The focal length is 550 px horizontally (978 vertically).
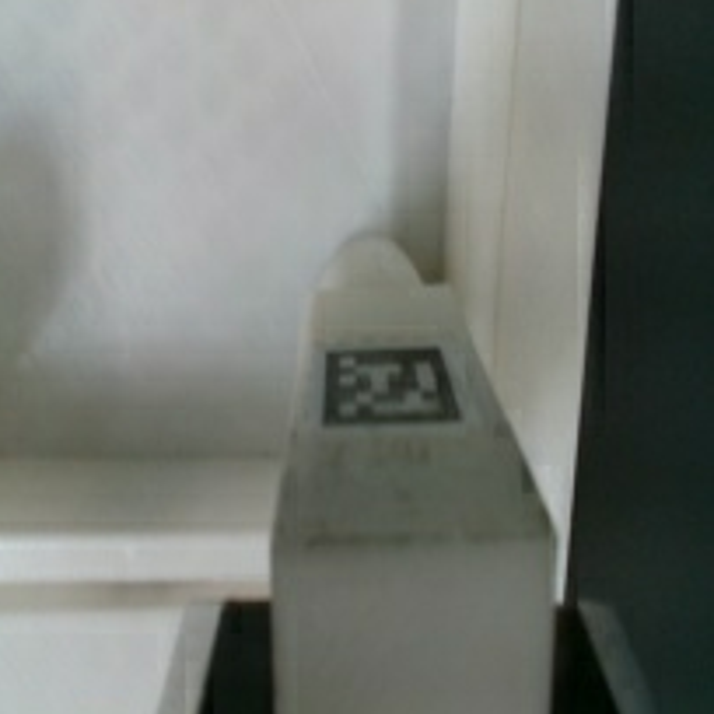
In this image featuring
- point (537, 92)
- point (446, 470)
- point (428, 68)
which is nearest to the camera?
point (446, 470)

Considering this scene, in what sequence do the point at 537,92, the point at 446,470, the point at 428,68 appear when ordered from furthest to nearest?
the point at 428,68
the point at 537,92
the point at 446,470

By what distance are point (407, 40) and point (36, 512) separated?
112 mm

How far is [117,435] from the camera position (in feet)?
0.492

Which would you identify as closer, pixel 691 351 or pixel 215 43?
pixel 215 43

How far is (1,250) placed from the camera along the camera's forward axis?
0.140 meters

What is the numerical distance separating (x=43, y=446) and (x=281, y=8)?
9.1 cm

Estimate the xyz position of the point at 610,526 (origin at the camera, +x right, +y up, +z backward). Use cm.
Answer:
(7.5, -2.8, -16.5)

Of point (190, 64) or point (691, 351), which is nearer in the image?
point (190, 64)

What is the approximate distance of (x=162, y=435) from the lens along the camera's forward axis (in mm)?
151

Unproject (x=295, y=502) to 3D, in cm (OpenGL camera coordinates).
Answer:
(-0.7, -0.9, -6.4)

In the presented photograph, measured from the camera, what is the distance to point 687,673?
176 millimetres

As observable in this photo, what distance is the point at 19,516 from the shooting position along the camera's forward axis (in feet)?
0.441

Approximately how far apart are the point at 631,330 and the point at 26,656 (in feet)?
0.533

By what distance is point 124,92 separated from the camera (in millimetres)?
136

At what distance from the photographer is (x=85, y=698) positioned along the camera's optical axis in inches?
5.26

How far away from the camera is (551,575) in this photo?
0.061 metres

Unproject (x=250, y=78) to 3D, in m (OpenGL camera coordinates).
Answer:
(-0.026, 0.039, -0.137)

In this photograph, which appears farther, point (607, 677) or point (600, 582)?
point (600, 582)

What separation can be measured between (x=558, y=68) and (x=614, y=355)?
0.061 metres

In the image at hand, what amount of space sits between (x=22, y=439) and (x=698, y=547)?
0.639ft

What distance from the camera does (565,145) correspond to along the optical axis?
118 millimetres
